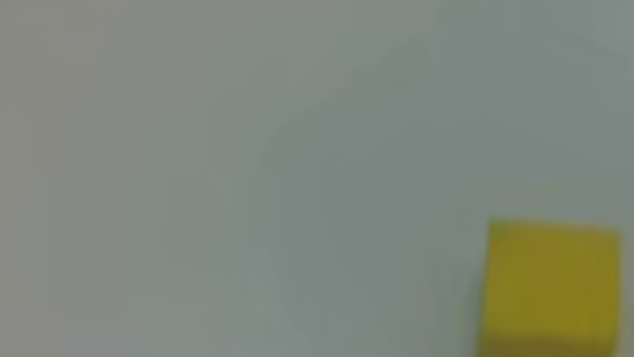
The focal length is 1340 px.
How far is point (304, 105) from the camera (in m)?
0.463
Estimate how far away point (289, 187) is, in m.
0.443
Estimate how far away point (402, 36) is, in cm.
48.4
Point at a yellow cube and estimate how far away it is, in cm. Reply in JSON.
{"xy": [550, 276], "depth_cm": 37.5}
